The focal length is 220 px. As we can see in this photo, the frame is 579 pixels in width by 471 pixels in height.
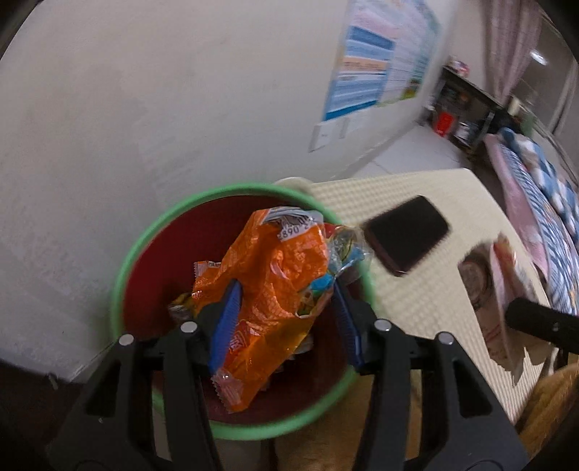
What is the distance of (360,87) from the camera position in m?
0.582

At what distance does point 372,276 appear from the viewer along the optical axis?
22.9cm

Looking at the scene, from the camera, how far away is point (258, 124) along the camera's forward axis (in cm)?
39.7

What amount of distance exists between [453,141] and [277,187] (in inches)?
99.67

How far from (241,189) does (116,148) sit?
0.183 metres

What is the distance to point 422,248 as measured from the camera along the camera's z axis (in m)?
0.257

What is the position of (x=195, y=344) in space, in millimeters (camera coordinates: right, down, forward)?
(-34, 42, 68)

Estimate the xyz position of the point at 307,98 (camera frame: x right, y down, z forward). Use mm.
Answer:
(44, -296, 447)

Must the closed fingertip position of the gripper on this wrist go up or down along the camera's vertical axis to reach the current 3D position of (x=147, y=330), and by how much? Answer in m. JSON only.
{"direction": "down", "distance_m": 0.074}

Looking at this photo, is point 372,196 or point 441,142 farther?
point 441,142

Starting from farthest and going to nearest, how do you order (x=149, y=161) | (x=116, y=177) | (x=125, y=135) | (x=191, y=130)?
(x=191, y=130), (x=149, y=161), (x=116, y=177), (x=125, y=135)

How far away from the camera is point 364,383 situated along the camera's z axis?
15.8cm

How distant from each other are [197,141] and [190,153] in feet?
0.076

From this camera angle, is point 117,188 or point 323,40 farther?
point 323,40

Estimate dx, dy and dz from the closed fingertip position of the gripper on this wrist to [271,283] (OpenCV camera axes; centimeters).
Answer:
(-0.8, -0.8, -2.6)

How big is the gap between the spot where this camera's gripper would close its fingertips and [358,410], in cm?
14.0

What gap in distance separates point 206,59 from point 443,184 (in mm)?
483

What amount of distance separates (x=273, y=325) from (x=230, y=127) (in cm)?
34.3

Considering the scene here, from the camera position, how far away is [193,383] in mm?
48

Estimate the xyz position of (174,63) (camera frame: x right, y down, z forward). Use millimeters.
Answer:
(-143, -207, 195)

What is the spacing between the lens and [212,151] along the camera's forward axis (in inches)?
14.02

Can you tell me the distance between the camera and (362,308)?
8.6 cm

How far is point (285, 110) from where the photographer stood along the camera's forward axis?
16.70 inches

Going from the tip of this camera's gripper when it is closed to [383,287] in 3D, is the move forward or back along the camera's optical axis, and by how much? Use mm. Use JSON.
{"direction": "forward", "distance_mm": 92}

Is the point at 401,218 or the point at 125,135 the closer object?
the point at 125,135

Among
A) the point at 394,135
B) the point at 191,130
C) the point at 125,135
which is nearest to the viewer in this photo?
the point at 125,135

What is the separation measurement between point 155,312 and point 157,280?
3.9 centimetres
